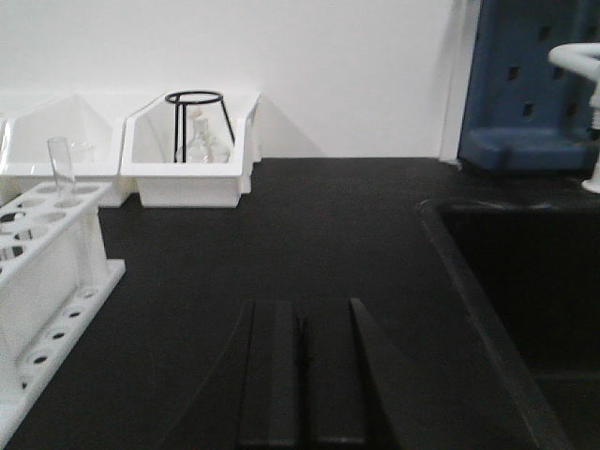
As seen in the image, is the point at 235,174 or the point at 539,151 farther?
the point at 539,151

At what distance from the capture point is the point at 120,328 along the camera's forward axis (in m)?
0.405

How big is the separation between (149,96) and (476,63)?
0.533m

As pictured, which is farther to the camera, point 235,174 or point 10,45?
point 10,45

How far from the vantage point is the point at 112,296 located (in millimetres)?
449

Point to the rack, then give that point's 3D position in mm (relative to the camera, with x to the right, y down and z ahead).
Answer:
[47, 254], at (-200, 35, 369)

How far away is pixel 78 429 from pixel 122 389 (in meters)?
0.039

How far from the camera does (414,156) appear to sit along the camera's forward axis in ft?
2.710

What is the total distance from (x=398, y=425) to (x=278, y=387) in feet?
0.075

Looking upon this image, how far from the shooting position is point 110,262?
483mm

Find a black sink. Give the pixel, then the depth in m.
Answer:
[525,309], 0.684 m

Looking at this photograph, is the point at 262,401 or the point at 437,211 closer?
the point at 262,401

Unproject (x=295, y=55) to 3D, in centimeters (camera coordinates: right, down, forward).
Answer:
(-0.7, -25.1, 75.7)

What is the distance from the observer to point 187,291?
0.457m

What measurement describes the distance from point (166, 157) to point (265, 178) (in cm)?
15.4

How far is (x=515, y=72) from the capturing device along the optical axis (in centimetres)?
73.3

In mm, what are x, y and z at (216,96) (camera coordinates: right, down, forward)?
(-125, -170, 693)

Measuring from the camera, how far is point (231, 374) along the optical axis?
0.283ft

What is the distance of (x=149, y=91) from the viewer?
78.4 cm
